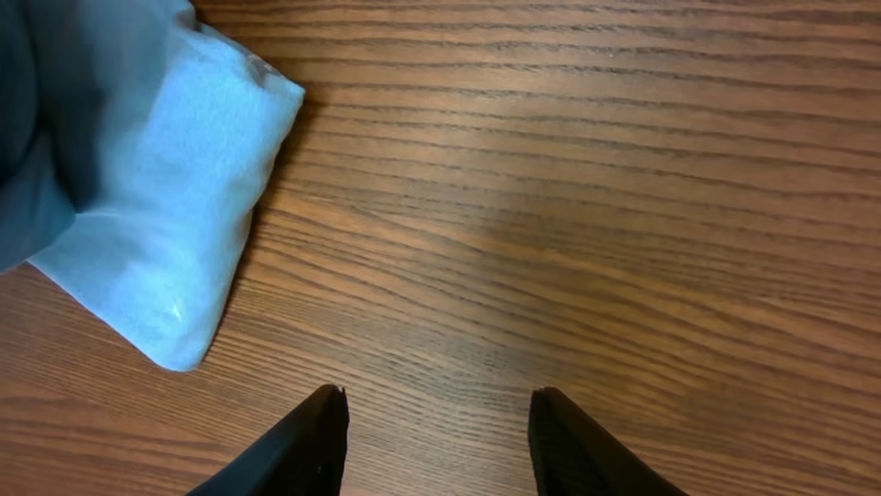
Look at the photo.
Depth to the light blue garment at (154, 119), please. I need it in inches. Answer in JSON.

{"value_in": 7.2}

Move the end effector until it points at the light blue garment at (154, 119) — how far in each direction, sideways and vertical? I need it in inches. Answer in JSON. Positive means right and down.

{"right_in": -4.6, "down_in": -1.7}

